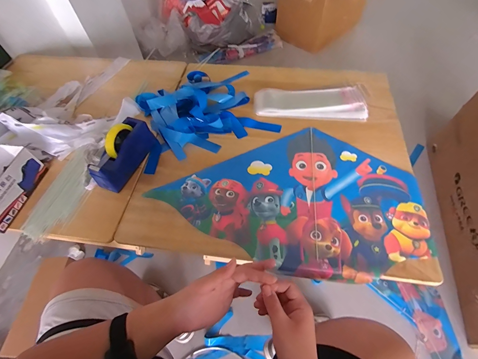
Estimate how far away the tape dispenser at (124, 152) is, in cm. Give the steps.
Opposite edges: (147, 124), (98, 185)
True size ≈ 22.0 cm
Size in pixels = √((147 − 98)² + (185 − 124)²) = 78 px
Focal length ≈ 250 px
Distance from the camera = focal length × true size / size in pixels = 250 × 22.0 / 78 = 70.5 cm
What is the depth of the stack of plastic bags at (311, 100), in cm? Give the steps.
Opposite edges: (254, 103), (366, 103)
True size ≈ 39.2 cm
Size in pixels = 366 − 254 = 112 px
Distance from the camera = focal length × true size / size in pixels = 250 × 39.2 / 112 = 87.5 cm
